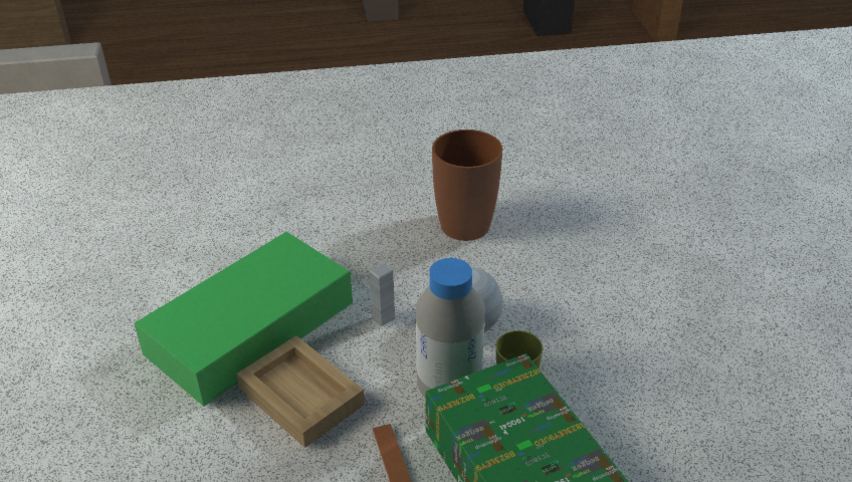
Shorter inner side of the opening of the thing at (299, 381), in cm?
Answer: 4.0 cm.
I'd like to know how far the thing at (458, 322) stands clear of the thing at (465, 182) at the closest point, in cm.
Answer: 14.1 cm.
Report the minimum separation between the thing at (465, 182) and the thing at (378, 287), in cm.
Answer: 10.6 cm.
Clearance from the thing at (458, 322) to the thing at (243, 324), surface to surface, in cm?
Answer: 9.4 cm.
